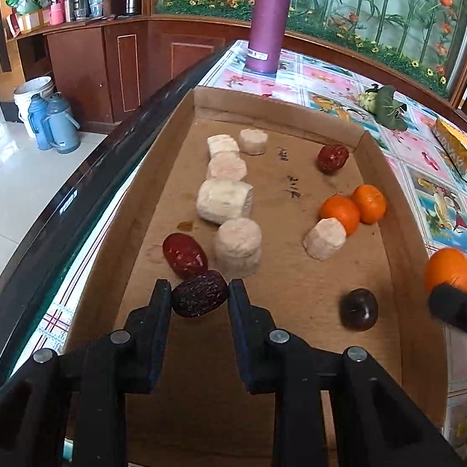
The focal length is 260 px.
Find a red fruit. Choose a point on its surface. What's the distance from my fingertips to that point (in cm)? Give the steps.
Where the fingertips would meet: pixel (199, 286), depth ≈ 13.1 cm
Red fruit: pixel (185, 257), depth ≈ 14.1 cm
Forward = object depth - fingertip depth = 14.1 - 13.1 = 1.0 cm
Right of the fingertips ≈ -0.8 cm
Down from the fingertips ≈ -1.4 cm
Total distance = sqrt(forward^2 + right^2 + down^2) = sqrt(1.0^2 + (-0.8)^2 + (-1.4)^2) = 1.9 cm
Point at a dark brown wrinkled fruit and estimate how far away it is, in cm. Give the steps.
Position in the image: (204, 291)
Edge pixels: (191, 277), (206, 313)
Apparent size = sqrt((206 - 191)^2 + (313 - 277)^2) = 39 px
Actual size ≈ 1.8 cm
Depth = focal length * actual size / apparent size = 260 * 1.8 / 39 = 12.0 cm
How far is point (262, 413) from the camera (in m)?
0.10
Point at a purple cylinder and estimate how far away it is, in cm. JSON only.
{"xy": [270, 20], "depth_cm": 33.4}
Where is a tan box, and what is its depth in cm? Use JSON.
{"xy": [200, 425], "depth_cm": 9.9}
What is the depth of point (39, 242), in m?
0.16
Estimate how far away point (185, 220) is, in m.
0.18
